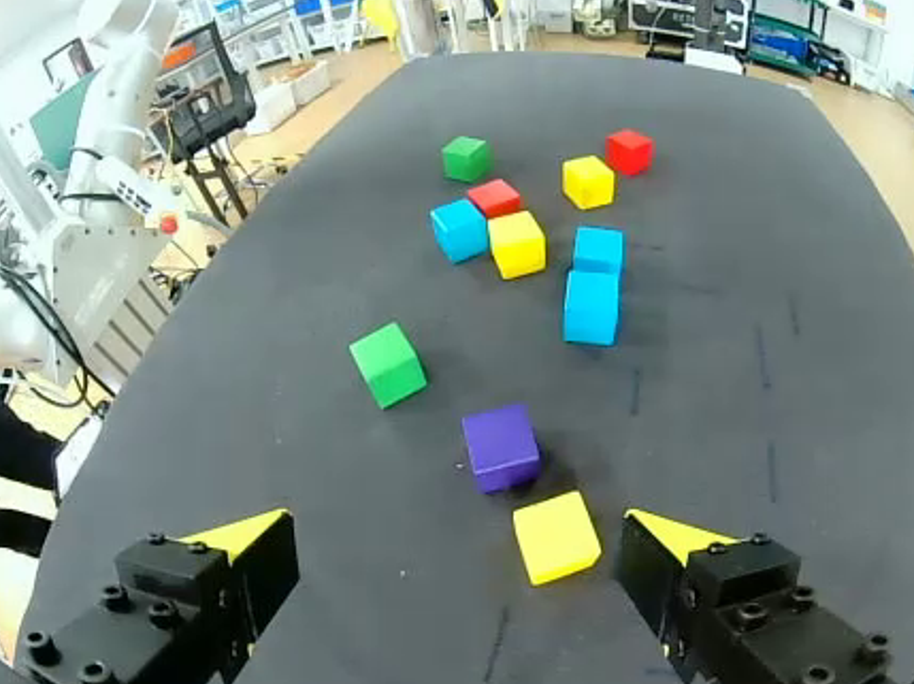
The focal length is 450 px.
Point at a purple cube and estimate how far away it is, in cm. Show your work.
Position in the image: (503, 444)
Endpoints: (492, 409), (513, 487)
Apparent size = sqrt((513 - 492)**2 + (487 - 409)**2) = 81 px
Actual size ~ 3.9 cm
Depth = focal length * actual size / apparent size = 450 * 3.9 / 81 = 21.7 cm
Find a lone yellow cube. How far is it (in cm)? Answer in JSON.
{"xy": [557, 538], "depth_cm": 17.0}
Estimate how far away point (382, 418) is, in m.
0.251
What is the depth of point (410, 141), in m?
0.449
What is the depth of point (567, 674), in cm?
15.9
